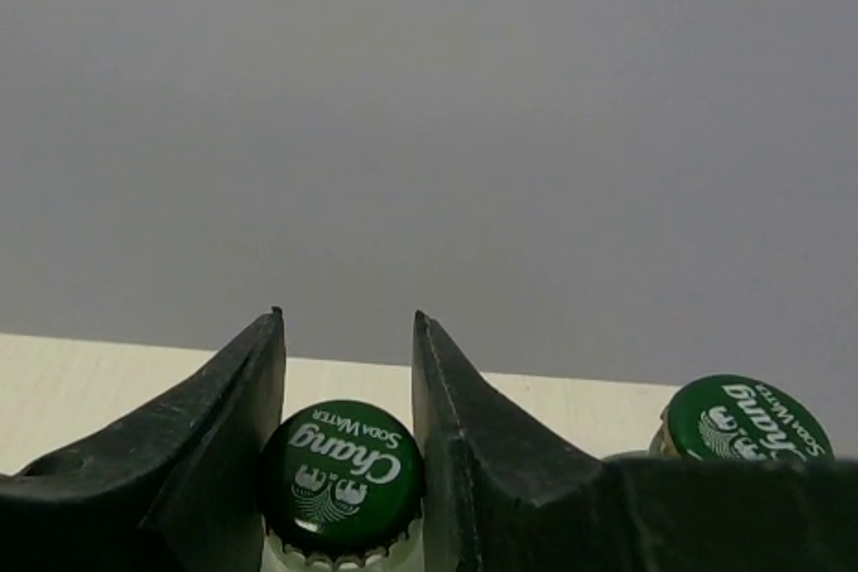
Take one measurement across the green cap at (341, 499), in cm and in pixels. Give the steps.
True span ≈ 2.6 cm
Opposite edges: (341, 401), (341, 558)
Apparent span = 558 − 401 = 157 px
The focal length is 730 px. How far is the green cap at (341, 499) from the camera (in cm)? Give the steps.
Distance = focal length × true span ÷ apparent span = 730 × 2.6 ÷ 157 = 12.1 cm
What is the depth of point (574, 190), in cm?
43.5
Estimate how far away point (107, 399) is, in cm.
33.3
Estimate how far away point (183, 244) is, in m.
0.501
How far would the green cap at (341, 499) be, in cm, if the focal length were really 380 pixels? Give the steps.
Distance = focal length × true span ÷ apparent span = 380 × 2.6 ÷ 157 = 6.3 cm
